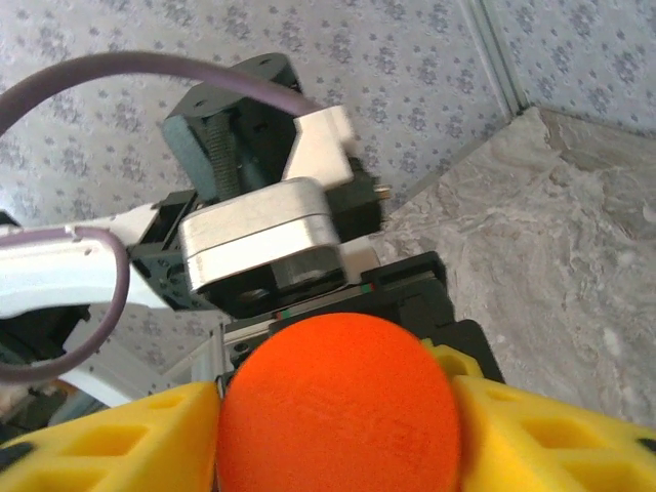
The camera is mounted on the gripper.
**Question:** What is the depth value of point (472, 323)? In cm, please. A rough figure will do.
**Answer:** The camera is 14 cm from point (472, 323).

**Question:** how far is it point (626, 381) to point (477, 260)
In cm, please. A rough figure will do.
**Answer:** About 24 cm, straight-line.

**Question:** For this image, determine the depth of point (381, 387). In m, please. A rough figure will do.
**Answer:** 0.08 m or so.

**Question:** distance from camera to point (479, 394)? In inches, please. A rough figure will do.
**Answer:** Around 3 in.

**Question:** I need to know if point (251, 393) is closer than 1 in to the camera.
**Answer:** No.

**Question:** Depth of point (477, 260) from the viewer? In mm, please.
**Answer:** 591 mm, roughly.

